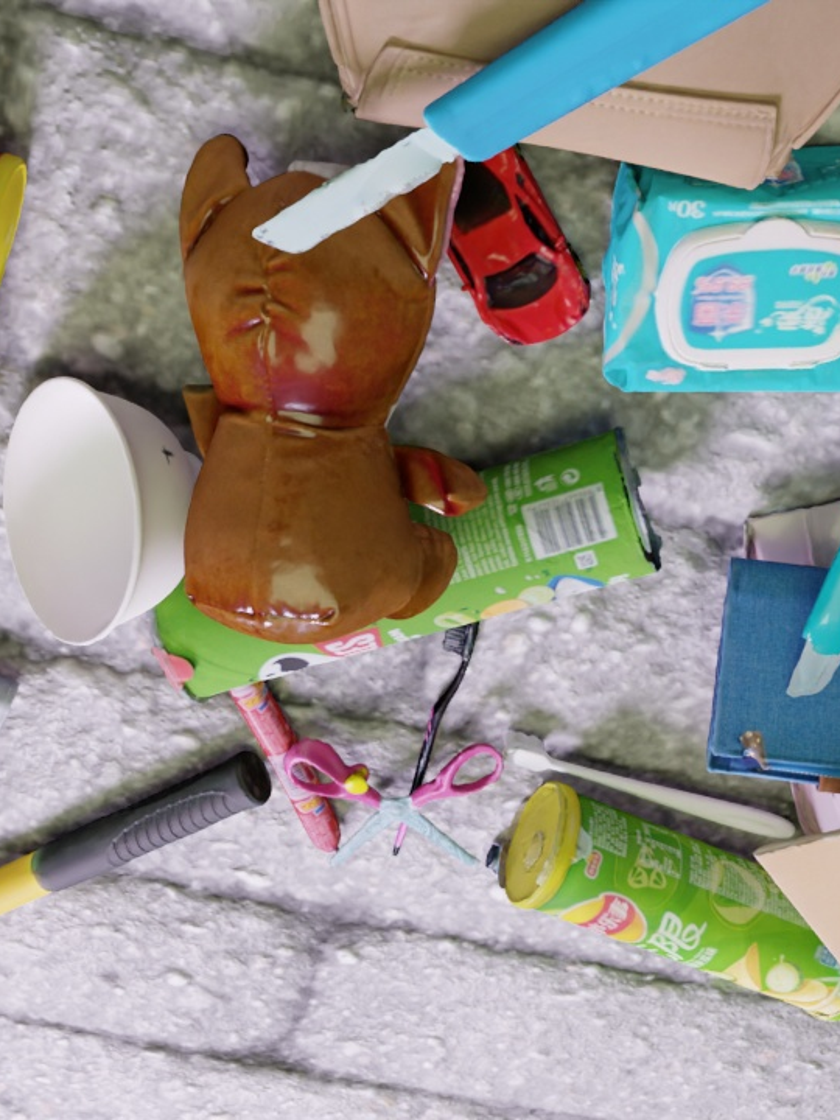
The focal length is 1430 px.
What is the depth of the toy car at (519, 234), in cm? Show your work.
Edges: (466, 164), (557, 337)
Real span ≈ 8.1 cm
Span in pixels = sqrt((557 - 466)^2 + (337 - 164)^2) = 195 px
Distance from the camera = focal length * real span / span in pixels = 1430 * 8.1 / 195 = 59.4 cm
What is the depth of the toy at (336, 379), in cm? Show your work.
Edges: (307, 173), (317, 643)
Real span ≈ 19.0 cm
Span in pixels = sqrt((317 - 307)^2 + (643 - 173)^2) = 470 px
Distance from the camera = focal length * real span / span in pixels = 1430 * 19.0 / 470 = 57.8 cm
